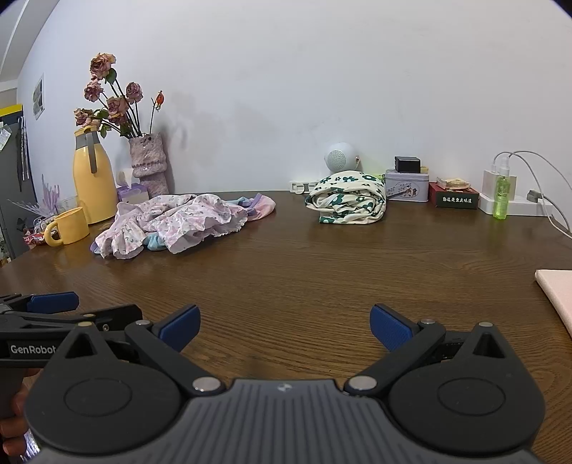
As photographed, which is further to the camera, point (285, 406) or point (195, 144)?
point (195, 144)

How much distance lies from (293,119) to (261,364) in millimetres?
634

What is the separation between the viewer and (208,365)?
0.196 meters

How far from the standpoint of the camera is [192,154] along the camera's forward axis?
84.2 centimetres

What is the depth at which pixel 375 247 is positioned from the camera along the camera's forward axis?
36.4 cm

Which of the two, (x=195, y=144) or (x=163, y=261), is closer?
(x=163, y=261)

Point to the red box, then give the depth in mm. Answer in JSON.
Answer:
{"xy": [453, 200], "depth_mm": 482}

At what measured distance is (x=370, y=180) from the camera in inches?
19.62

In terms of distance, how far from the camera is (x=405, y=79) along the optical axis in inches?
19.89

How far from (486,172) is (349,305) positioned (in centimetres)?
46.5

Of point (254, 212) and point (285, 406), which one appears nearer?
point (285, 406)

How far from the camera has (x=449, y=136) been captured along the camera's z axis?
0.518 metres

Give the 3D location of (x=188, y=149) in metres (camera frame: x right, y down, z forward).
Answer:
(-0.337, -0.318, 0.842)

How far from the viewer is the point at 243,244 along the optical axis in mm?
421

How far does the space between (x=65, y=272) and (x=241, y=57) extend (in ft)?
2.340

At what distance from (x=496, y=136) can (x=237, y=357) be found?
2.292 feet

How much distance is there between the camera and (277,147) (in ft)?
2.347

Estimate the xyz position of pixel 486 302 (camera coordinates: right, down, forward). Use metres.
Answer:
(0.210, 0.064, 0.216)
